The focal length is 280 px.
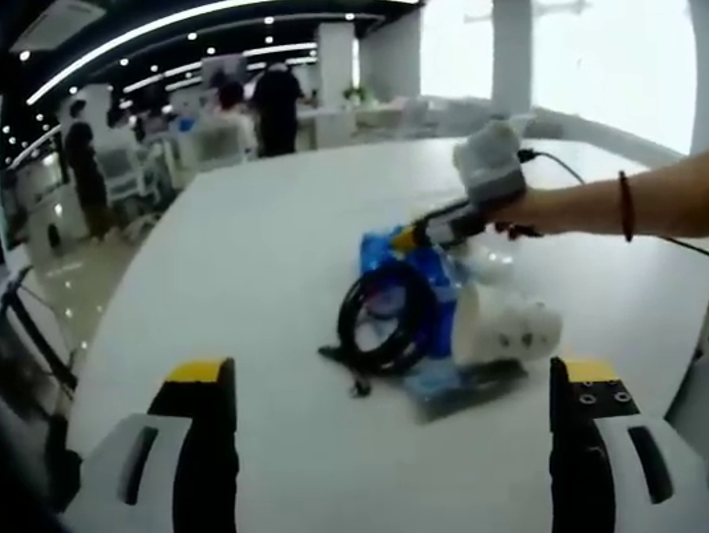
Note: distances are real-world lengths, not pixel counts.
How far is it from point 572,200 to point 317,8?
566.5 cm

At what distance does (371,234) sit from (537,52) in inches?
117.98

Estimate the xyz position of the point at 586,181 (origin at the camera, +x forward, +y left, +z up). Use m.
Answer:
(0.648, -0.737, 0.260)

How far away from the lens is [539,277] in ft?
1.039

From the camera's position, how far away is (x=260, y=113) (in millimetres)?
2248

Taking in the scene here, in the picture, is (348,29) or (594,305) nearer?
(594,305)

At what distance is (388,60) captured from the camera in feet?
15.104

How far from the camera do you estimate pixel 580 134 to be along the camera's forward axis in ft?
5.564

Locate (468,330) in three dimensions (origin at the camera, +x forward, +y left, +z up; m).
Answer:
(0.201, -0.086, -0.050)

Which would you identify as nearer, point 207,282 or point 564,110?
point 207,282

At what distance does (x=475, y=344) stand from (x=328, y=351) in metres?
0.133

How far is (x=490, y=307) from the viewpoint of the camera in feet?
0.609

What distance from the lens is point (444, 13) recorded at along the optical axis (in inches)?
105.60

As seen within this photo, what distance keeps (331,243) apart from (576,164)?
1.082m

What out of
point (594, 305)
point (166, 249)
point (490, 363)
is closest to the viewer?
point (490, 363)

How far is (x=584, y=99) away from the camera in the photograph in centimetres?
149.4

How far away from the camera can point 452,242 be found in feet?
0.985

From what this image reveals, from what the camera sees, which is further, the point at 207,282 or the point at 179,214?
the point at 179,214

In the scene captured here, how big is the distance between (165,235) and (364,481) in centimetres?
58.1

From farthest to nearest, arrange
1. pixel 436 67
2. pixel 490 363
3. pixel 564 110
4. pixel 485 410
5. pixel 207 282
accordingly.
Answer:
1. pixel 436 67
2. pixel 564 110
3. pixel 207 282
4. pixel 490 363
5. pixel 485 410

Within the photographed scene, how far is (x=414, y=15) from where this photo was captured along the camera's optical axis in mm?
3278

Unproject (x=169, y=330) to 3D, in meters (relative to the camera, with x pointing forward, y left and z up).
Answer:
(0.289, 0.231, -0.083)

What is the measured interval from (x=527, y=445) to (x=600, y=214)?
0.718ft
